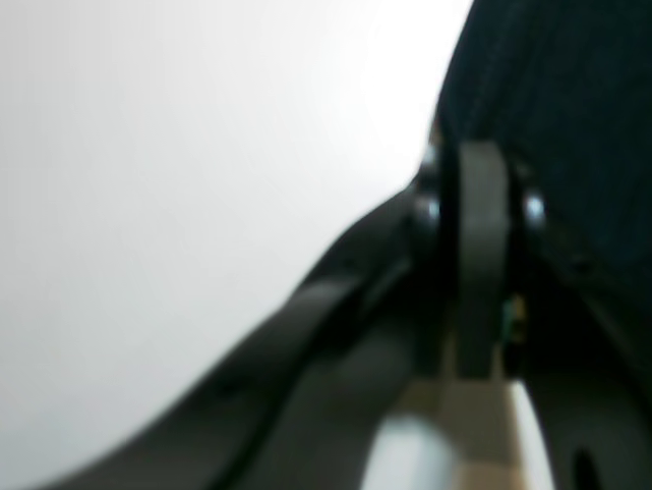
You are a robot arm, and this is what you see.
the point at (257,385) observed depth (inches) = 2.6
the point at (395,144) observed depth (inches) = 5.2
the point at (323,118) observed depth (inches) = 5.3
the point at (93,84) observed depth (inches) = 5.6
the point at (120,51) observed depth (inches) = 5.6
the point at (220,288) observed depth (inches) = 5.2
